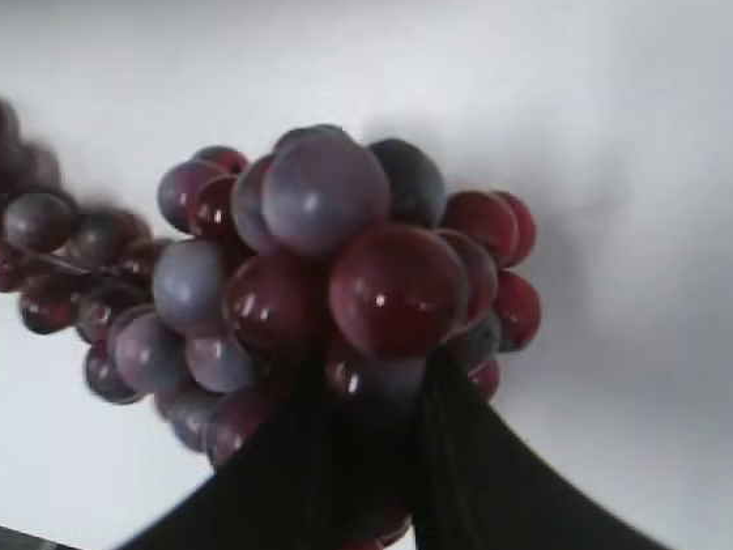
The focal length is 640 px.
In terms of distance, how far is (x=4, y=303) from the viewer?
0.24 m

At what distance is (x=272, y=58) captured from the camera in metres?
0.19

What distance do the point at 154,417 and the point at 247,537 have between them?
0.621 ft

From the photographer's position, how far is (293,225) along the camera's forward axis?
3.84 inches

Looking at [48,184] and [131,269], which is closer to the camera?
[131,269]

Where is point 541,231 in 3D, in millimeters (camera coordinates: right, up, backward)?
(50, 12, -181)

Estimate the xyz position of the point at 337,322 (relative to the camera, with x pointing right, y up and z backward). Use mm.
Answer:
(-4, -7, -97)

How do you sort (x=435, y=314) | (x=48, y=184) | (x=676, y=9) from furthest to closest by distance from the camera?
(x=48, y=184) > (x=676, y=9) > (x=435, y=314)

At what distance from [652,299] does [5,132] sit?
209 millimetres

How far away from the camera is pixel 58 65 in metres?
0.21

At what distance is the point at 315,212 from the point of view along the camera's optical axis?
9.6cm

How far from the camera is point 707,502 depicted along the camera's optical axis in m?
0.19

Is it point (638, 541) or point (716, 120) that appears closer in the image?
point (638, 541)

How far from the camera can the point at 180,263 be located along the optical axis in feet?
0.41

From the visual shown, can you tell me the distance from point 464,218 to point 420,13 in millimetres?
68

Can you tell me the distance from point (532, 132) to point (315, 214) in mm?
99

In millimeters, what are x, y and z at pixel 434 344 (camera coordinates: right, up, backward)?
(10, -10, -95)

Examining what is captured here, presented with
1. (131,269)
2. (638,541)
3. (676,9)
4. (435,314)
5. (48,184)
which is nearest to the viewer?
(638,541)

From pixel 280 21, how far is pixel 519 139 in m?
0.08

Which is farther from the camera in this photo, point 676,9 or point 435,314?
point 676,9

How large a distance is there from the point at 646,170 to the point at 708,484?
95mm

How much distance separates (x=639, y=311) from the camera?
0.18 m

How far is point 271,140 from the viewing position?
0.643 feet
